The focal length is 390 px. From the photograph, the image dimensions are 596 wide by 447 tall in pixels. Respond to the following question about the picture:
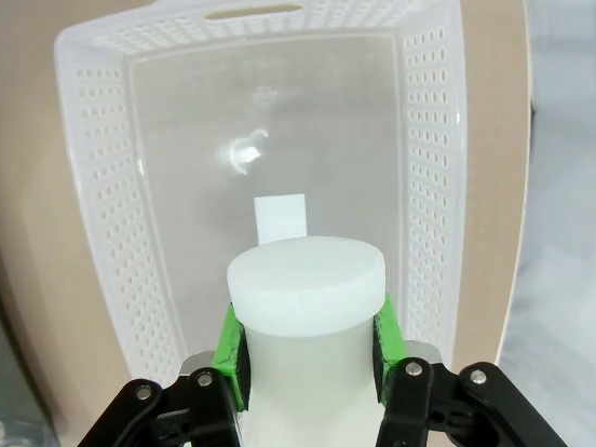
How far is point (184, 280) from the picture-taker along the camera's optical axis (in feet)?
0.94

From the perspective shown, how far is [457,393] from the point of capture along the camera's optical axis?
95mm

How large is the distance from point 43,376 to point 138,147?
0.26 metres

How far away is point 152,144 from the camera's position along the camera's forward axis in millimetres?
255

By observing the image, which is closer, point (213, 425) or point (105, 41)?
point (213, 425)

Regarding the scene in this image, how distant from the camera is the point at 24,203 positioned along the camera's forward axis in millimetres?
260

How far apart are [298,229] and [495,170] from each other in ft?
0.52

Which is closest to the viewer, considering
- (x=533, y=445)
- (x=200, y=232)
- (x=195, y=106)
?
(x=533, y=445)

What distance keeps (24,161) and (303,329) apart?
26.6 centimetres

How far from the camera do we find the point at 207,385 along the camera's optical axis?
0.10 meters

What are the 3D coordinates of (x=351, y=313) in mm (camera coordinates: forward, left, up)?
(117, -16, -28)

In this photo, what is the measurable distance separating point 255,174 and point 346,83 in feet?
0.28

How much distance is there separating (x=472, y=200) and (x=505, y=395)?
0.720ft

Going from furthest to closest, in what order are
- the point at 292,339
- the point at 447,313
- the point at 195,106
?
1. the point at 195,106
2. the point at 447,313
3. the point at 292,339

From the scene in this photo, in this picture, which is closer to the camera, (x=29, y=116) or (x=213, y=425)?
(x=213, y=425)

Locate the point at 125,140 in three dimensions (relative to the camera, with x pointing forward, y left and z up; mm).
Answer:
(239, 114, 55)

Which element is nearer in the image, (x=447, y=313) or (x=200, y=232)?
(x=447, y=313)

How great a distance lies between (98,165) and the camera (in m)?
0.21

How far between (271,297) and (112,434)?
60mm

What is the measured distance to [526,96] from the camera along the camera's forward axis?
0.844 ft

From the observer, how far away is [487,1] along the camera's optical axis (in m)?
0.23

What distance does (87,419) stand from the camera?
332 mm

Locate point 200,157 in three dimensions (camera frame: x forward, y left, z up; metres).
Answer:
(0.260, 0.067, 0.045)
